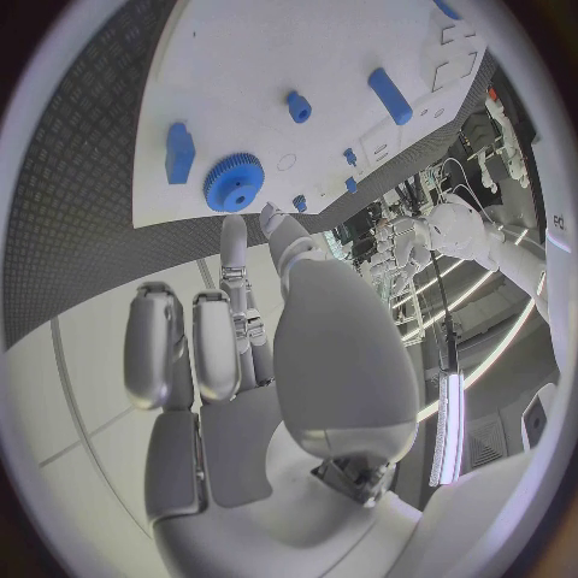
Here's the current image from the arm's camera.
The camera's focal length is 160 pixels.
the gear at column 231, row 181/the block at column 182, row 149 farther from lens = The gear.
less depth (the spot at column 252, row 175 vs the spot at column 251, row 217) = The spot at column 252, row 175.
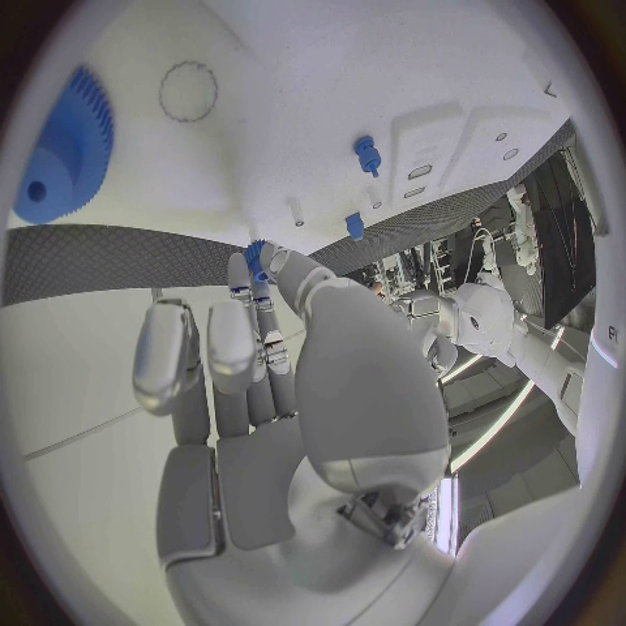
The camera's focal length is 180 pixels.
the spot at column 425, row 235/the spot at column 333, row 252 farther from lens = The spot at column 425, row 235.
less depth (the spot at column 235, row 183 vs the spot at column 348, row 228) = The spot at column 235, row 183.
